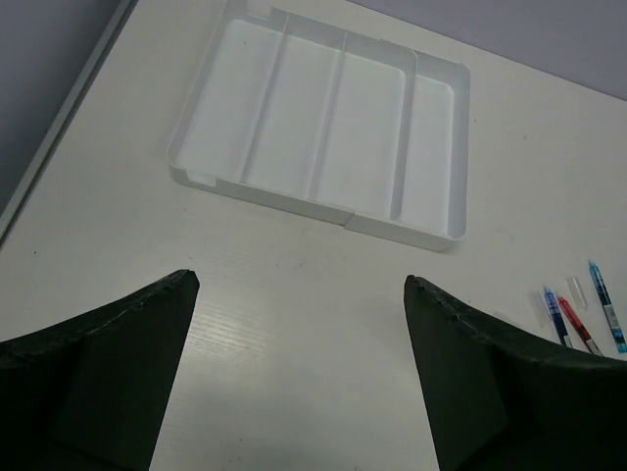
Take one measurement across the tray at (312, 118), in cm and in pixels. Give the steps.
Actual size: about 36.1 cm
Edge pixels: (193, 85), (467, 161)
Apparent size = sqrt((467 - 193)^2 + (161 - 85)^2) = 284 px
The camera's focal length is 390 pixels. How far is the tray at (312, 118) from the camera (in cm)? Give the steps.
Depth = focal length * actual size / apparent size = 390 * 36.1 / 284 = 49.6 cm
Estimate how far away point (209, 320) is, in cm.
38.8
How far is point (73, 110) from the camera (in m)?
0.437
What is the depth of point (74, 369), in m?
0.076
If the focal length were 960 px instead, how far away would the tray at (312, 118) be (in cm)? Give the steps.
Depth = focal length * actual size / apparent size = 960 * 36.1 / 284 = 122.0 cm
